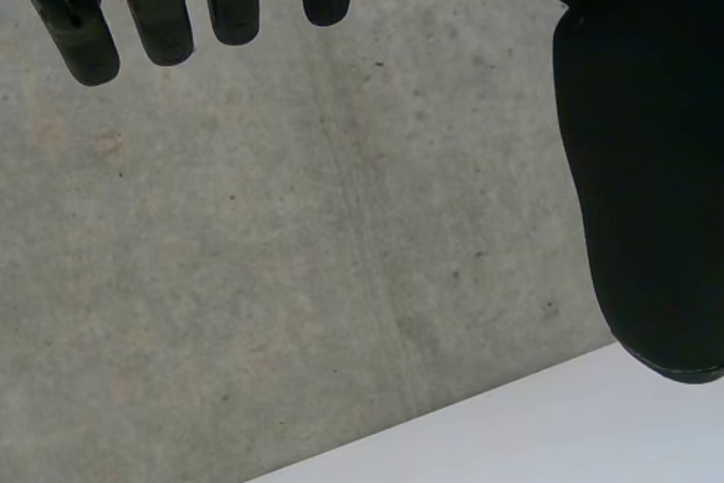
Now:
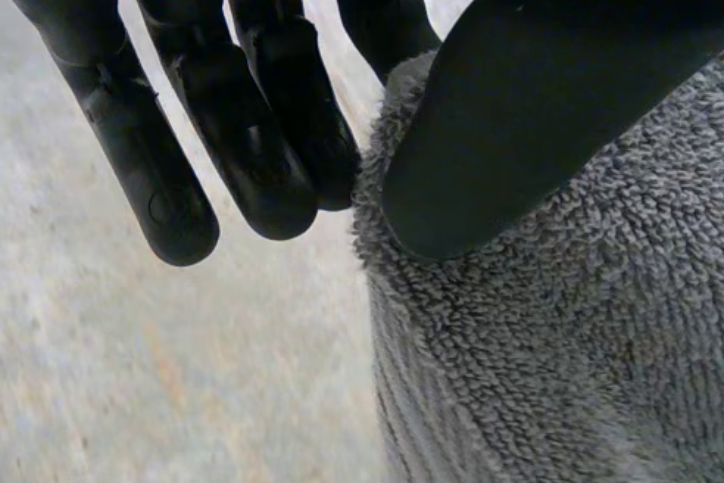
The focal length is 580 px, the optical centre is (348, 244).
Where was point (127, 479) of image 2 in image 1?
out of view
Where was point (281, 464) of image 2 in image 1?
[77, 119]
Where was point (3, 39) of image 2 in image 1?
out of view
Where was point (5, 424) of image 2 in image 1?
out of view
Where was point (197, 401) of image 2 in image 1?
out of view
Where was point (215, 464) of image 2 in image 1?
[6, 104]
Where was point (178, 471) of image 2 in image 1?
out of view
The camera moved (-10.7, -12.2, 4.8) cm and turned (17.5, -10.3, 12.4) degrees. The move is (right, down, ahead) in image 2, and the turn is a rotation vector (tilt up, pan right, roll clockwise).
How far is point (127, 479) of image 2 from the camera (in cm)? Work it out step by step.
Same point in image 1: out of view, so can't triangulate
Depth ≈ 62.3 cm
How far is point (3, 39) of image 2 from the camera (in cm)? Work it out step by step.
Same point in image 1: out of view, so can't triangulate
Depth ≈ 79.8 cm
